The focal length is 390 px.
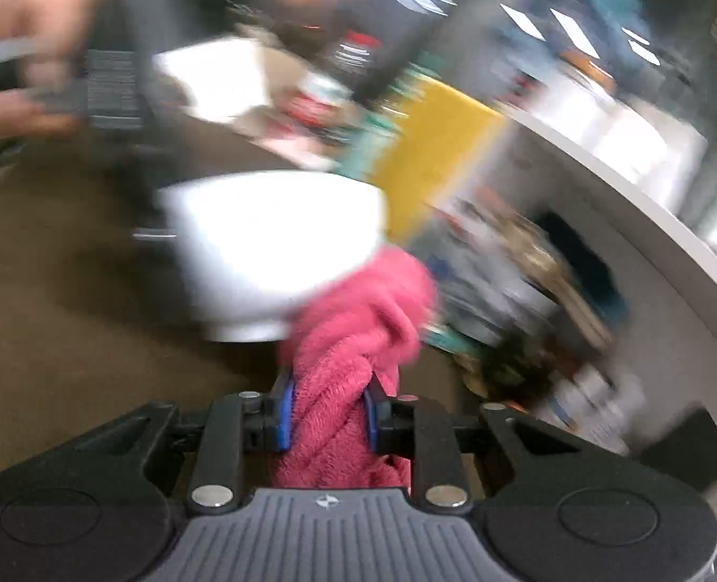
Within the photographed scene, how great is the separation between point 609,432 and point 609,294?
0.16m

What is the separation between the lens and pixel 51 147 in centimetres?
22.1

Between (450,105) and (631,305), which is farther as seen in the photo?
(450,105)

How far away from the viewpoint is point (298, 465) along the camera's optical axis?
3.70 inches

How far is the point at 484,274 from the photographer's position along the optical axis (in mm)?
366

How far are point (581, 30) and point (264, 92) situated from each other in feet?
3.51

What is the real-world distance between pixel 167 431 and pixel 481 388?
1.051 feet

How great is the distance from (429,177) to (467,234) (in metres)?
0.10

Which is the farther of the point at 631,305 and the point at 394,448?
the point at 631,305

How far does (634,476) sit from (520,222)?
0.39 meters

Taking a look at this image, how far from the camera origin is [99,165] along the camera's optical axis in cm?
24.5

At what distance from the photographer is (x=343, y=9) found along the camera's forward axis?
0.85 m

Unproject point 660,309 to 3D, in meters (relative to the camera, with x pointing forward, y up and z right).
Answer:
(0.349, -0.022, 0.339)

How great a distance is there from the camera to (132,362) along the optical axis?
0.533ft

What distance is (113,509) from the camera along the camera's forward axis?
4.6cm

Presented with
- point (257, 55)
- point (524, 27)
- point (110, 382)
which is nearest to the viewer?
point (110, 382)

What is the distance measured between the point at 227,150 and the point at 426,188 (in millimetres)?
236

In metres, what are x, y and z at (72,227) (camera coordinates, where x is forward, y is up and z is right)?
(0.189, 0.037, -0.168)

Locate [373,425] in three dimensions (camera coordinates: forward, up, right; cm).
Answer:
(9.2, -3.2, 0.4)

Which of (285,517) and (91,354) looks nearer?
(285,517)

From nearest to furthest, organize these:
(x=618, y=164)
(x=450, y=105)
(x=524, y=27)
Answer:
(x=618, y=164) < (x=450, y=105) < (x=524, y=27)

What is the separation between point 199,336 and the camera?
0.20 m

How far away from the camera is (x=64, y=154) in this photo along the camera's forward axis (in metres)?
0.23
